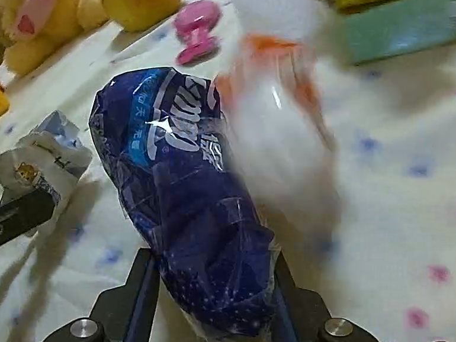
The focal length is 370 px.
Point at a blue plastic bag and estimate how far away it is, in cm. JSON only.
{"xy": [185, 197], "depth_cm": 10.3}
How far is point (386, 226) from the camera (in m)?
0.122
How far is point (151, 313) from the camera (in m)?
0.093
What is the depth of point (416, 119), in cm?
14.5
